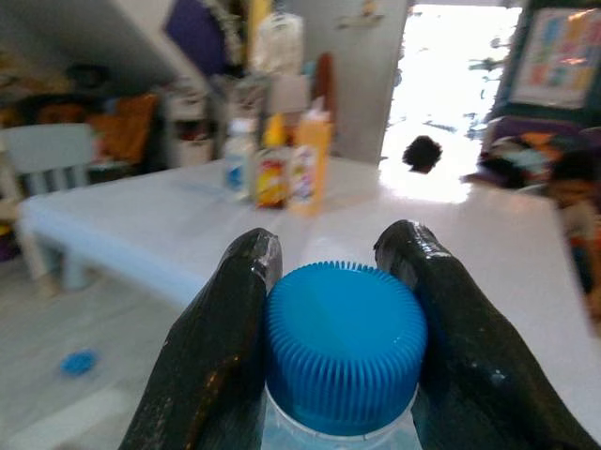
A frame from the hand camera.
Can u tell how long the white bottle at (240, 144) is
Measure in mm. Roughly is fine. 131
Is the white bottle at (240, 144)'s width bigger than 23 mm? Yes or no? Yes
How far into the scene is the white bottle at (240, 144), counting from the camera? Measure in mm. Roughly is fine. 600
Tell me how far into the scene the blue cap at (347, 332) sits, measured from the camera. Measure in mm. Roughly is fine. 64
